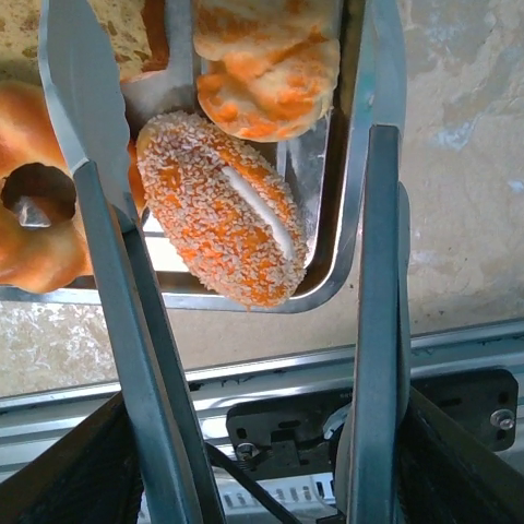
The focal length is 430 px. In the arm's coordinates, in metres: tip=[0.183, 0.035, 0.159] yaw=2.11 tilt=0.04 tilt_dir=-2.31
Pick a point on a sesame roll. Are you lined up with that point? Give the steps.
Sesame roll: at (222, 207)
Spot straight below the gripper: (269, 228)
Gap right in the image ≈ -0.021 m
Gap up in the image ≈ 0.010 m
Image right, in the arm's axes = (cos(yaw), sin(yaw)) = (cos(2.11), sin(2.11)) = (-0.513, 0.858)
Image up, in the arm's axes = (-sin(yaw), cos(yaw)) = (-0.858, -0.513)
Move = gap right × image right + gap up × image up = -0.021 × (-0.513, 0.858) + 0.010 × (-0.858, -0.513) = (0.002, -0.023) m
Target = tip + move = (0.183, 0.035) + (0.002, -0.023) = (0.185, 0.012) m
Distance to move = √(0.002² + (-0.023)²) = 0.023 m
Lined up (within 0.02 m)? 0.023 ≥ 0.02, so no
